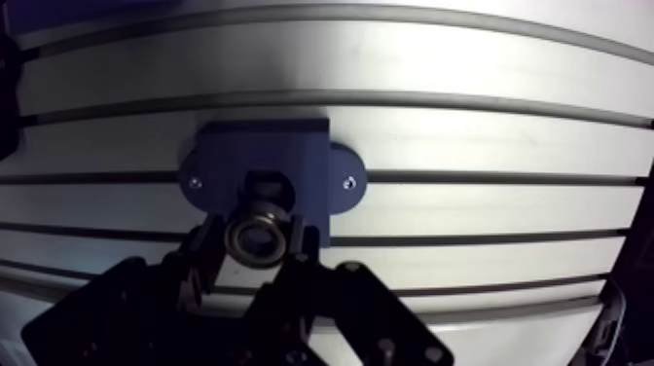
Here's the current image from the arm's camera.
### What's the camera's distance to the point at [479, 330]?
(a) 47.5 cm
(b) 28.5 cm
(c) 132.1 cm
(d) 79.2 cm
(b) 28.5 cm

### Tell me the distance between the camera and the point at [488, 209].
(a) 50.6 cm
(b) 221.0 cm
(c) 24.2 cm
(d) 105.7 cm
(c) 24.2 cm

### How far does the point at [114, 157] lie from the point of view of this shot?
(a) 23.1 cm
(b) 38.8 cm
(a) 23.1 cm

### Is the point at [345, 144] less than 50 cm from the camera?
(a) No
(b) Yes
(b) Yes

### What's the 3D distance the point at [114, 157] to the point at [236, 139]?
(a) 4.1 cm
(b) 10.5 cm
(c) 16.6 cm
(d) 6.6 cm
(b) 10.5 cm

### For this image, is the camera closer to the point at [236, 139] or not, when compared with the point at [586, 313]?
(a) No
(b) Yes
(b) Yes

